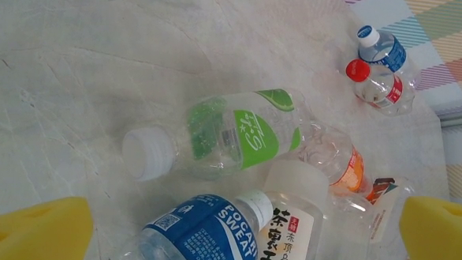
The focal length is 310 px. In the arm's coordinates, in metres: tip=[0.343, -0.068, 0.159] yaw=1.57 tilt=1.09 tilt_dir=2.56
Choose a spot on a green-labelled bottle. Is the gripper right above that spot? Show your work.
Green-labelled bottle: pixel (232, 134)
Where the gripper would land: (76, 216)
Gap right in the image ~ 0.072 m
Gap up in the image ~ 0.053 m
Image right, in the arm's axes = (cos(yaw), sin(yaw)) = (cos(1.57), sin(1.57)) = (0.001, 1.000)
Image up, in the arm's axes = (-sin(yaw), cos(yaw)) = (-1.000, 0.001)
Move = gap right * image right + gap up * image up = 0.072 * (0.001, 1.000) + 0.053 * (-1.000, 0.001) = (-0.053, 0.072) m
Target = tip + move = (0.343, -0.068) + (-0.053, 0.072) = (0.290, 0.004) m
Length of the move = sqrt((-0.053)**2 + 0.072**2) = 0.089 m
Lined up (within 0.02 m)? 0.089 >= 0.02, so no
